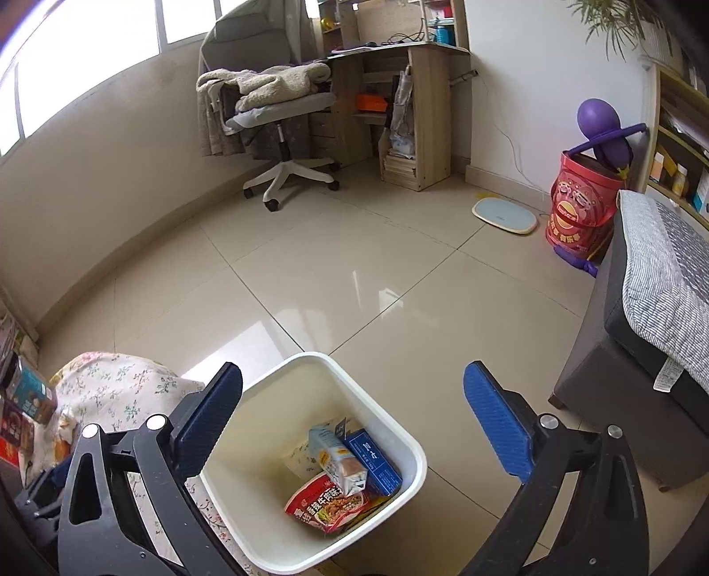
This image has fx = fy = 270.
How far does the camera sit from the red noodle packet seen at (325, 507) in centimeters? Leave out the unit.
31.0
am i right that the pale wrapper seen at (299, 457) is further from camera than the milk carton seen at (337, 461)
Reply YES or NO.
YES
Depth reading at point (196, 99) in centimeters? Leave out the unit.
105.7
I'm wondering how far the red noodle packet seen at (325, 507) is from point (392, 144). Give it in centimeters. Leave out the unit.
137.8
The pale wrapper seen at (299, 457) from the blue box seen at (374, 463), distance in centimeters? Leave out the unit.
16.0
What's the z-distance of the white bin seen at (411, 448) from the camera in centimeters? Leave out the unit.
23.5
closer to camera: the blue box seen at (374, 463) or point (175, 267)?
blue box seen at (374, 463)
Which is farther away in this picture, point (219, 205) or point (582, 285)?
point (219, 205)
